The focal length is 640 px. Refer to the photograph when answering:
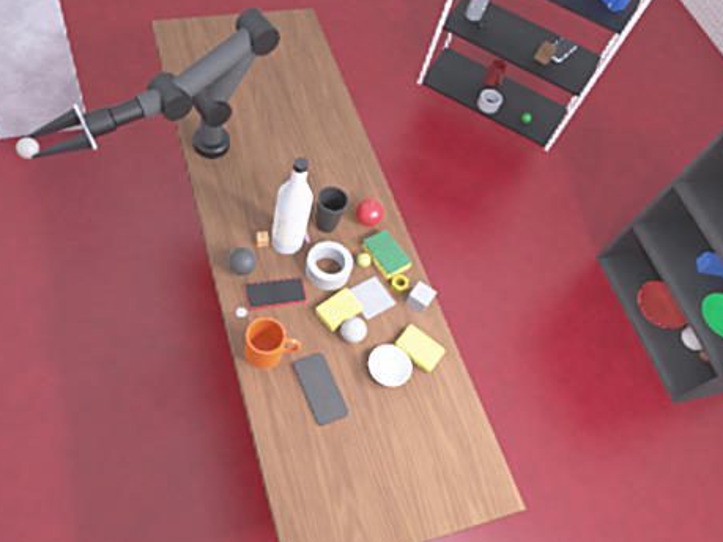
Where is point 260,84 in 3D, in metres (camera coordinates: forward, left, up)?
(1.809, 0.290, 0.538)

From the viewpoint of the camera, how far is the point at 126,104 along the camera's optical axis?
1.339 m

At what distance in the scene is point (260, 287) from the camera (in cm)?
147.4

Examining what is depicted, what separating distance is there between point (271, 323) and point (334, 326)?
15.4cm

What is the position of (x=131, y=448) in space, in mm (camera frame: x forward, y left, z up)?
(1885, 693, -535)

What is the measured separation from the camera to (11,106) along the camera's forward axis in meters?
2.221

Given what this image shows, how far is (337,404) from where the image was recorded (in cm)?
137.3

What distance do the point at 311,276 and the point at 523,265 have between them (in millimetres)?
1267

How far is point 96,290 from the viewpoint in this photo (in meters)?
2.110

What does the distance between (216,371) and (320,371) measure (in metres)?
0.767

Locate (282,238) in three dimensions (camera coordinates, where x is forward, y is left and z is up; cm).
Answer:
(148.9, 18.6, 7.6)

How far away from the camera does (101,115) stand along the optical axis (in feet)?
4.309

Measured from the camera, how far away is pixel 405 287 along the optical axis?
5.051ft

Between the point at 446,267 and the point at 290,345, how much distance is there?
3.748 feet

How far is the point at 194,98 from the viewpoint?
1.516 m

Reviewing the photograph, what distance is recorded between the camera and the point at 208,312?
2154 mm
